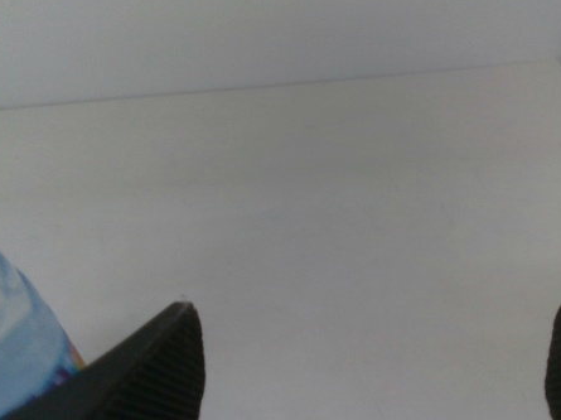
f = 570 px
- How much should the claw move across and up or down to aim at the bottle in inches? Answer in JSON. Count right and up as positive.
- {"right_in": -5.8, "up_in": -3.0}
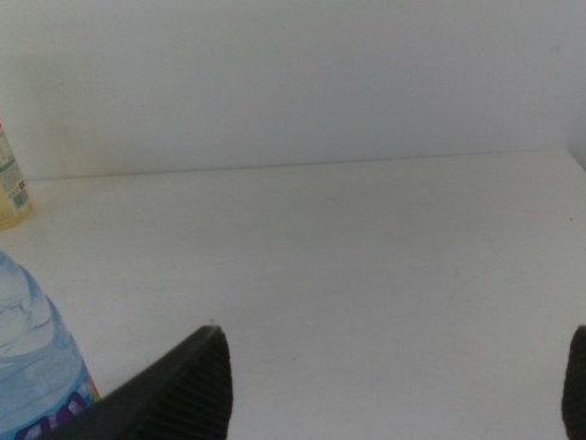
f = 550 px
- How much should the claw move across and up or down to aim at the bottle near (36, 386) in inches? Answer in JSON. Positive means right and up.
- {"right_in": -5.9, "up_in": -3.0}
